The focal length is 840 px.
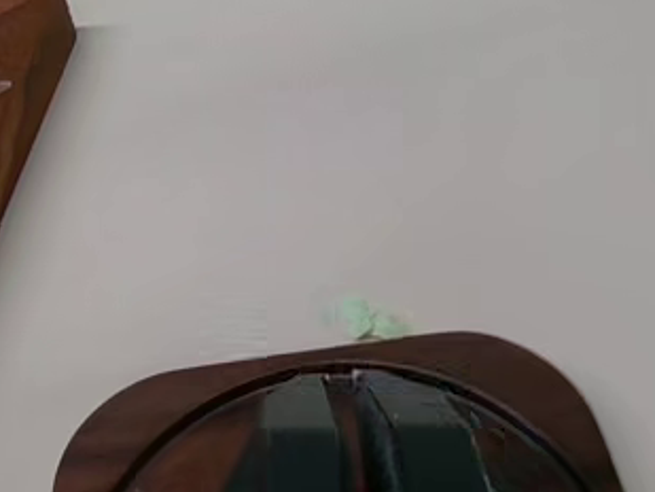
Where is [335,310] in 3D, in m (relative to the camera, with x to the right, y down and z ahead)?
(0.002, 0.014, 0.171)

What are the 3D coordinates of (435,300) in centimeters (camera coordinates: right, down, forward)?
(2.2, 1.1, 17.2)

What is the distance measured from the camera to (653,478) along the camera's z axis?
143 mm

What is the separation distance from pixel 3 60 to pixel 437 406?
0.548 feet

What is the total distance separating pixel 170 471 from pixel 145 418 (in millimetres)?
11

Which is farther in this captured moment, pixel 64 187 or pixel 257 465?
pixel 64 187

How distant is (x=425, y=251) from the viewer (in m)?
0.181

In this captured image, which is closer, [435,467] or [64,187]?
[435,467]

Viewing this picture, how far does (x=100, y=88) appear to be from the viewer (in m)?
0.223

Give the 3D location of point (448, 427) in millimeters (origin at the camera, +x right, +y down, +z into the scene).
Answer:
(11, 17, 79)

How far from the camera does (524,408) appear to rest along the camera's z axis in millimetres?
142

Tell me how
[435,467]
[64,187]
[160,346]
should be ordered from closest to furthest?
[435,467]
[160,346]
[64,187]

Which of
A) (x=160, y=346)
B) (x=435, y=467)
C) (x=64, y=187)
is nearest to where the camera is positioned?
(x=435, y=467)

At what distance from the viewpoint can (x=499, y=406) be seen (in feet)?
0.467

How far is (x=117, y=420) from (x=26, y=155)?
8.9 cm

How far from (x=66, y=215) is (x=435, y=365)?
0.094 m

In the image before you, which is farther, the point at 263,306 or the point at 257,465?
the point at 263,306

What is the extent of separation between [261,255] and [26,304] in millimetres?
52

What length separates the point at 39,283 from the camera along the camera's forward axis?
6.95 inches

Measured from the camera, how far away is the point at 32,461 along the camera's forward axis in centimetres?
14.7

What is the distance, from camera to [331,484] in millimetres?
70

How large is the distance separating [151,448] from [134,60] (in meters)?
0.128

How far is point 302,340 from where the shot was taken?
16.6 centimetres
